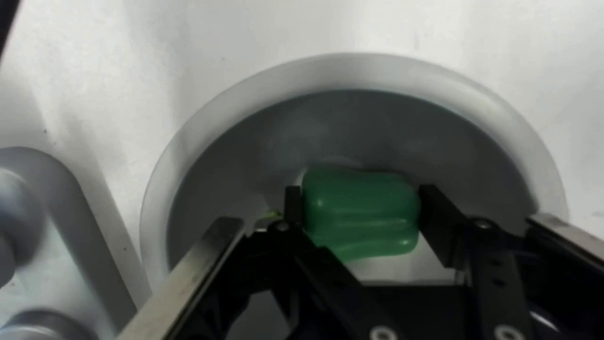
Measured from the camera, the glossy green block seen at (360, 215) is 128mm away.
The glossy green block seen at (360, 215) is roughly 44mm across.
